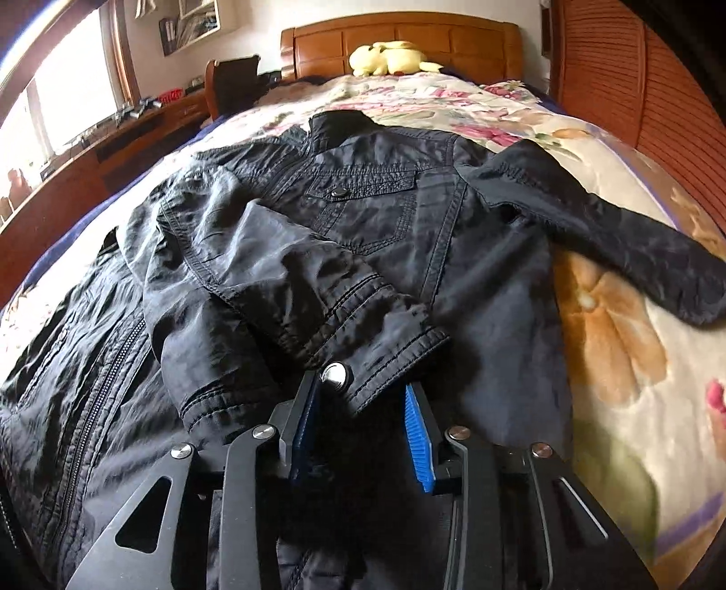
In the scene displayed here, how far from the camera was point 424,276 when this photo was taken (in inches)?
7.04

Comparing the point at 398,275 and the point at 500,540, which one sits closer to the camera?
the point at 500,540

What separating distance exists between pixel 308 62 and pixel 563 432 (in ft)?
6.309

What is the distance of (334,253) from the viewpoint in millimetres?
166

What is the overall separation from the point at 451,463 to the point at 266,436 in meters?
0.053

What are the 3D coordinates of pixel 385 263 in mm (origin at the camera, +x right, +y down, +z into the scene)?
(12, -32, 192)

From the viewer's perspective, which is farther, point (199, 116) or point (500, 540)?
point (199, 116)

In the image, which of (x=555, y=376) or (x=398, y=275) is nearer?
(x=555, y=376)

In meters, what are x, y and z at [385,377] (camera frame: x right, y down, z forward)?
(0.008, 0.027, 0.121)

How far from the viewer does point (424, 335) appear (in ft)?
0.429

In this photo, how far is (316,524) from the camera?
0.094m

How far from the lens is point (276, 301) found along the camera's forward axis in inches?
5.92

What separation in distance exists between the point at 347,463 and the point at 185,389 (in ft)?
0.269

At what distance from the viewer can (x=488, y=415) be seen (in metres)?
0.126

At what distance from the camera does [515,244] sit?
183 mm

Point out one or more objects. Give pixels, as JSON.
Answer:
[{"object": "floral bed cover", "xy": [612, 317]}, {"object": "black jacket", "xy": [386, 218]}, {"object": "wooden headboard", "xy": [478, 47]}]

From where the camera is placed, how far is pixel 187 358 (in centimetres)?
12.7

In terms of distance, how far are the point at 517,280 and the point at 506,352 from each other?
5.0 cm
